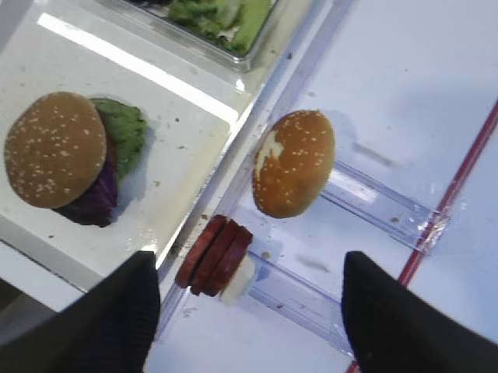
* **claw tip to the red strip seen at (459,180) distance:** 0.289 metres.
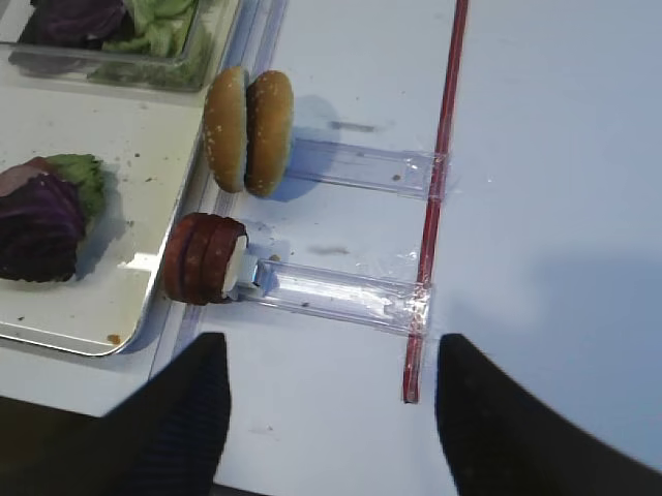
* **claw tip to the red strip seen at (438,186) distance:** 0.303 metres.
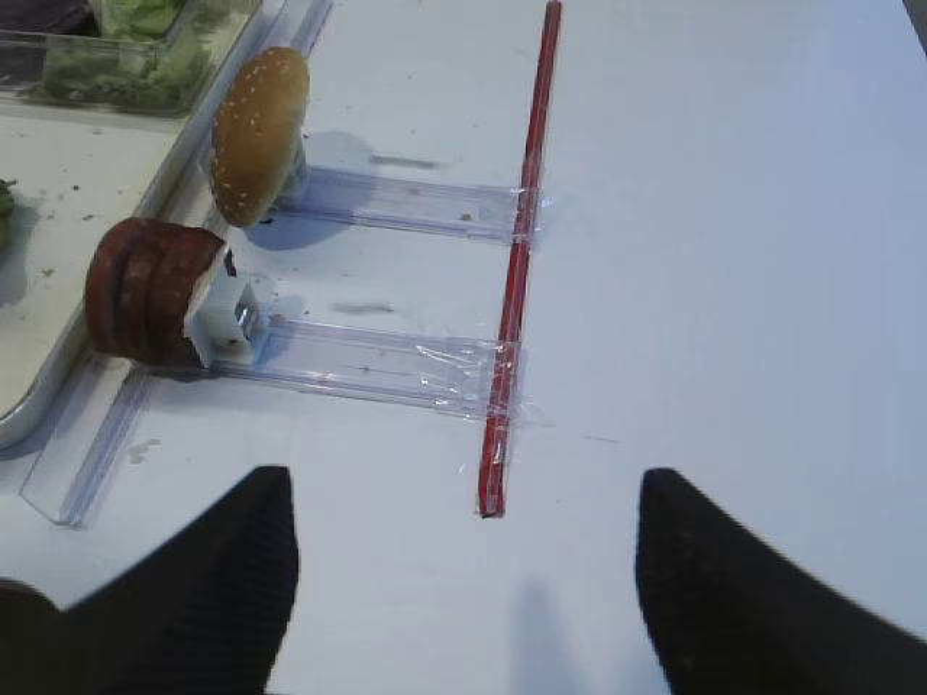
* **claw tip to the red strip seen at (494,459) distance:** 0.193 metres.
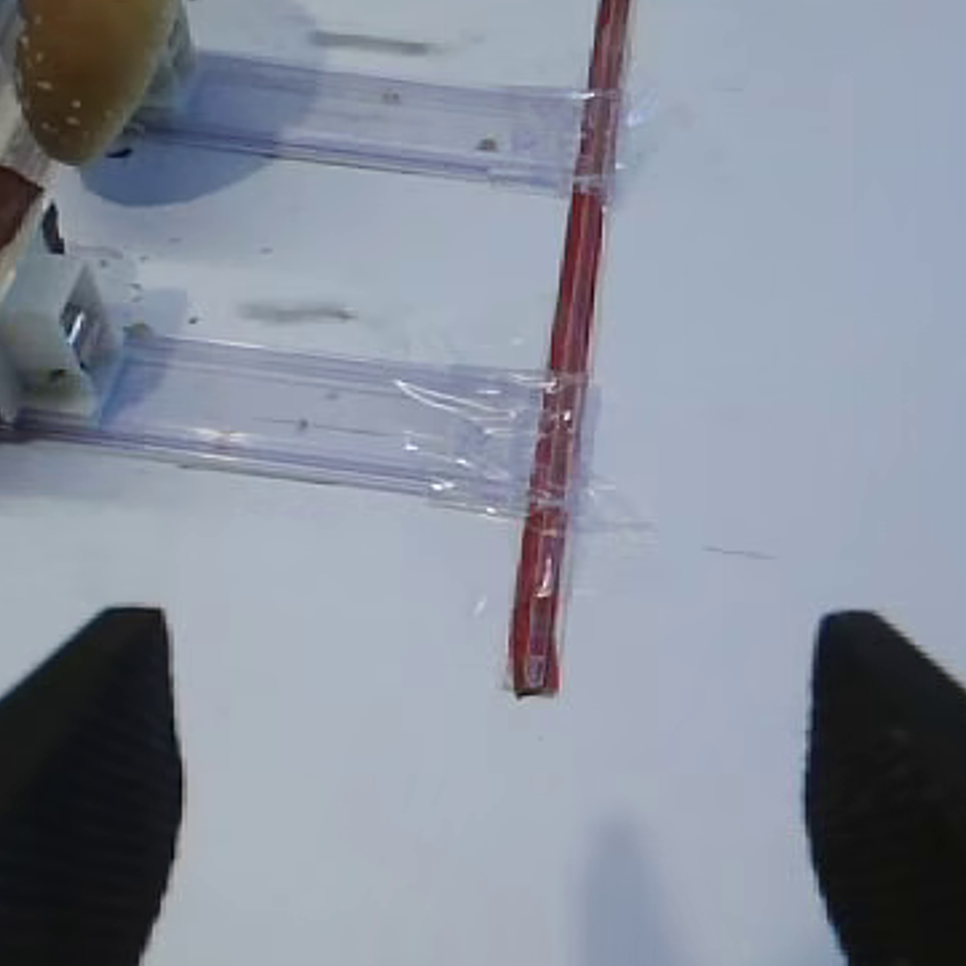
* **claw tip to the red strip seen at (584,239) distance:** 0.267 metres.
